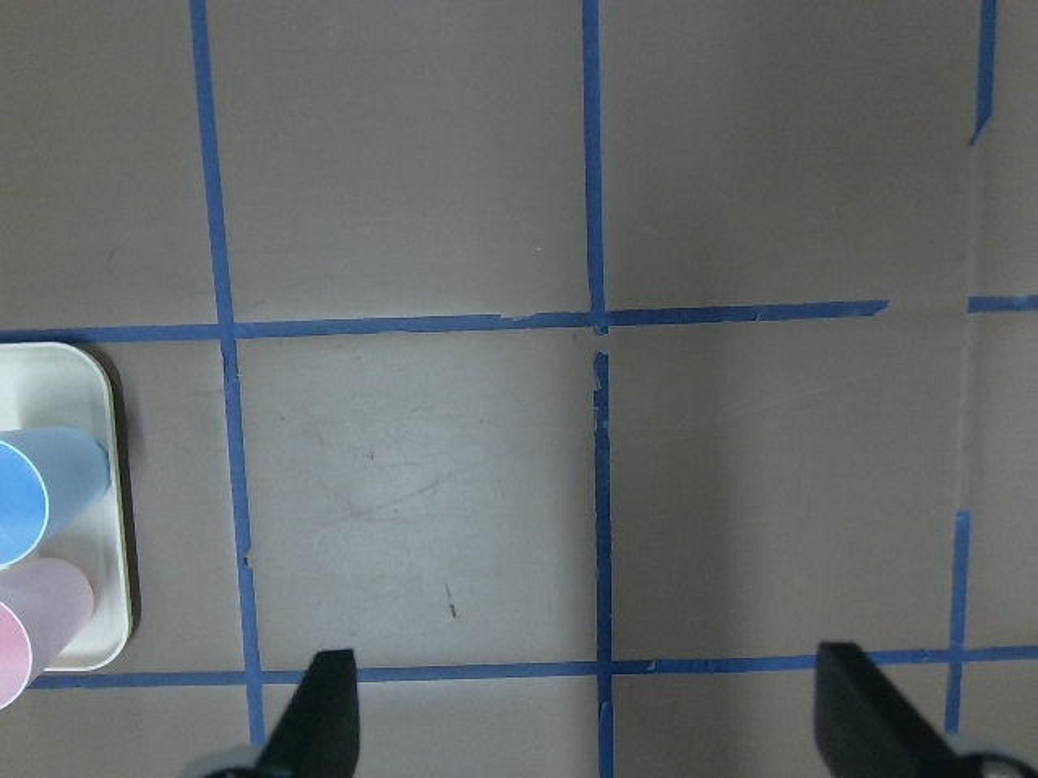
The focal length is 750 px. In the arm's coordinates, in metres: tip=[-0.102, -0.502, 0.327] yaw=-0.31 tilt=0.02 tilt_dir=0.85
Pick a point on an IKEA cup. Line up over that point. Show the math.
IKEA cup: pixel (52, 465)
Spot straight below the gripper: (541, 432)
Offset right in the picture ~ -0.286 m
Offset up in the picture ~ -0.005 m
Picture right, in the arm's axes = (cos(yaw), sin(yaw)) = (cos(-0.31), sin(-0.31)) = (0.952, -0.305)
Picture up, in the arm's axes = (-sin(yaw), cos(yaw)) = (0.305, 0.952)
Move = offset right * picture right + offset up * picture up = -0.286 * (0.952, -0.305) + (-0.005) * (0.305, 0.952) = (-0.274, 0.082) m
Target = tip + move = (-0.102, -0.502) + (-0.274, 0.082) = (-0.376, -0.420) m
Distance to move = sqrt((-0.274)**2 + 0.082**2) = 0.286 m
Already lined up (within 0.02 m)? 0.286 >= 0.02, so no
